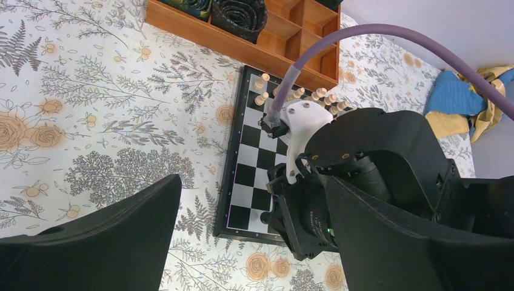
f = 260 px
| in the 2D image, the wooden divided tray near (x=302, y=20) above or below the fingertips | above |
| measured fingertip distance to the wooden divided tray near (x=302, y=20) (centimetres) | 44.2 |
